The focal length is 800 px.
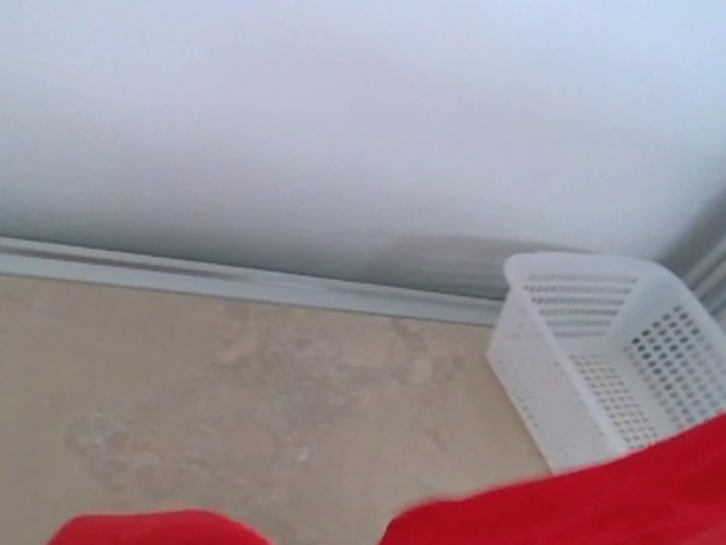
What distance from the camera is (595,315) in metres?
0.858

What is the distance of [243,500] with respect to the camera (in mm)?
553

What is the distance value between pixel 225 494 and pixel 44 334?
177 mm

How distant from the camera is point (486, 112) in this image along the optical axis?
756mm

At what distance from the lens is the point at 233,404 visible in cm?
61.1

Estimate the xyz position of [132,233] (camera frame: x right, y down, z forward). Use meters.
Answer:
(-0.213, -0.035, 0.742)

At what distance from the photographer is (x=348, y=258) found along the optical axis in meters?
0.848

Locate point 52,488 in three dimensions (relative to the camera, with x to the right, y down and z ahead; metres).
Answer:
(-0.198, 0.138, 0.494)

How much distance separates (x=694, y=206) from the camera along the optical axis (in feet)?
3.132

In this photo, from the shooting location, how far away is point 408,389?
2.341 ft

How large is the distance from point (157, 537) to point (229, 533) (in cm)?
1.3

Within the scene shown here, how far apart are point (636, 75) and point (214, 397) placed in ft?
1.613

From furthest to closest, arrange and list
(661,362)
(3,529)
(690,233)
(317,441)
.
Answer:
(690,233) → (661,362) → (317,441) → (3,529)

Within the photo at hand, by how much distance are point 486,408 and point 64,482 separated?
1.289 ft

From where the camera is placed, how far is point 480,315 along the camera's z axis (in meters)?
0.846

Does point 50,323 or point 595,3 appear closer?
point 50,323

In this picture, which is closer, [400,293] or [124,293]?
[124,293]

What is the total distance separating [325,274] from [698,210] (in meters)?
0.451

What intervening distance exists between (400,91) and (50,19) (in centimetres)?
28.7

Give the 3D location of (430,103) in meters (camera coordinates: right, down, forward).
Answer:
(0.060, -0.148, 0.731)

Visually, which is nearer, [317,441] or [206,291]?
[317,441]

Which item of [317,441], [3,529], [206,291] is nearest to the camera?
[3,529]

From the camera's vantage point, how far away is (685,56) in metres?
0.775
